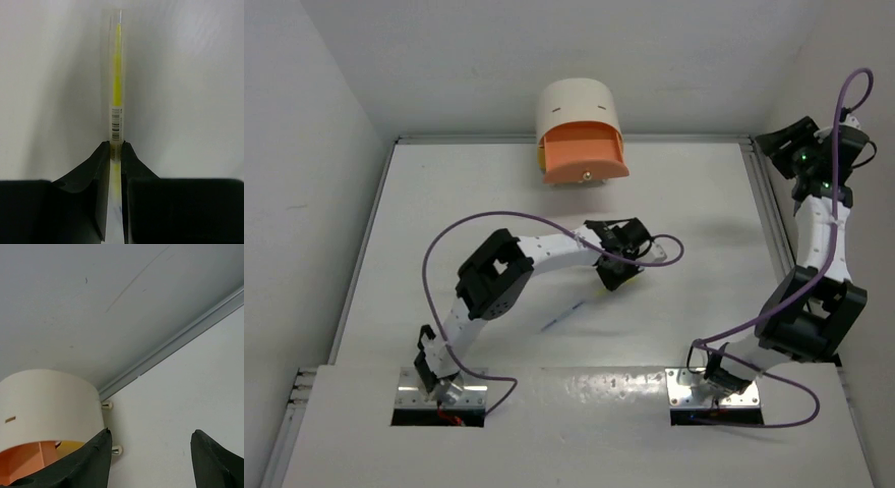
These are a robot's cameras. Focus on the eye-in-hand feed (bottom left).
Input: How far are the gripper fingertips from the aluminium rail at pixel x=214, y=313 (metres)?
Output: 0.439
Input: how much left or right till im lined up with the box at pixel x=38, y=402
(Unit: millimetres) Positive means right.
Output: -215
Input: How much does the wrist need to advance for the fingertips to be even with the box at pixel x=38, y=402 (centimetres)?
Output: 21.8
